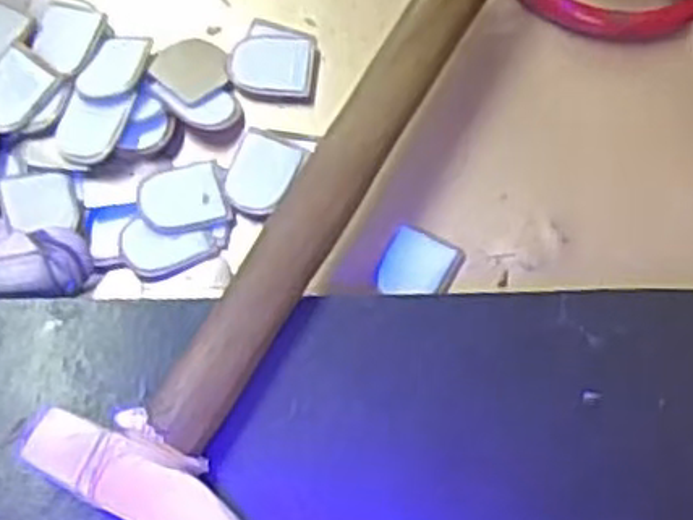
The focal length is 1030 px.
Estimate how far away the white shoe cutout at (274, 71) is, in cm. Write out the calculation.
Endpoints: (229, 66), (318, 66)
Real span ≈ 3.5 cm
Span in pixels = 318 - 229 = 89 px
Depth = focal length * real span / span in pixels = 1030 * 3.5 / 89 = 40.5 cm
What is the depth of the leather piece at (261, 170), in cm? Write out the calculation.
Endpoints: (283, 135), (238, 213)
Real span ≈ 3.4 cm
Span in pixels = sqrt((283 - 238)^2 + (213 - 135)^2) = 90 px
Depth = focal length * real span / span in pixels = 1030 * 3.4 / 90 = 38.9 cm
